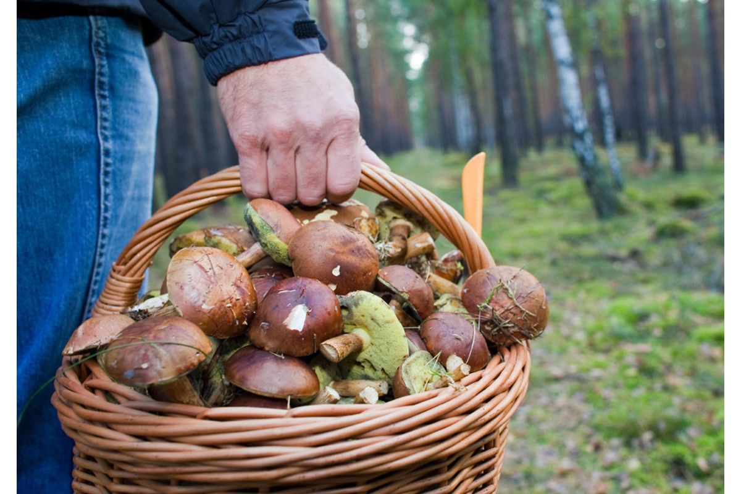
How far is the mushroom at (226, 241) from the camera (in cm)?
58.9
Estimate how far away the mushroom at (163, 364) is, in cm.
44.3
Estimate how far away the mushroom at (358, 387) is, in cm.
51.8
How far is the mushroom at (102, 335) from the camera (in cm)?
49.5
